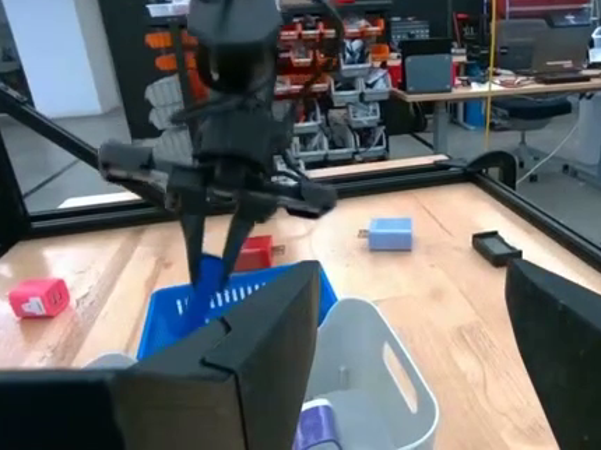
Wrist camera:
The pale blue block: how far in front of the fingers, along the direction the hand points in millimeters? Digits only.

408

